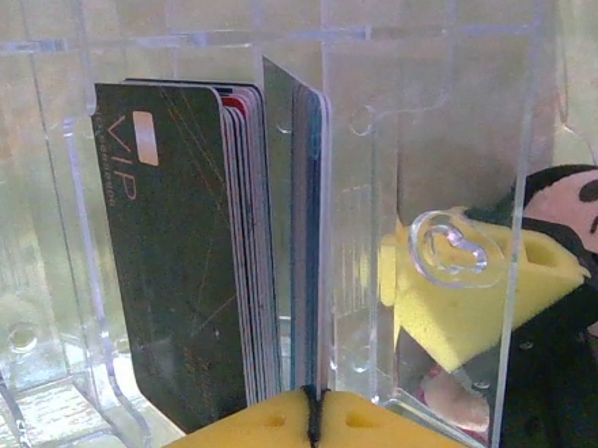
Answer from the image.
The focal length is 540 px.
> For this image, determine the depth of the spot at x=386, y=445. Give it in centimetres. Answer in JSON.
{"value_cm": 7.1}
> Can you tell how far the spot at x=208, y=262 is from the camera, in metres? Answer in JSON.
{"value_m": 0.103}
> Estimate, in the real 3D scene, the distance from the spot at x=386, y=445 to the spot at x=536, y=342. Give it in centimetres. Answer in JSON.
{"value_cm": 11.4}
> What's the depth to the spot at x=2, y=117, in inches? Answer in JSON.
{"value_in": 5.5}
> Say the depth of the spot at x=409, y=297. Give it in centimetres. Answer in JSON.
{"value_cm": 16.4}
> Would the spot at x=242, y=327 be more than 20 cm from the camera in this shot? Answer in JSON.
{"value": false}
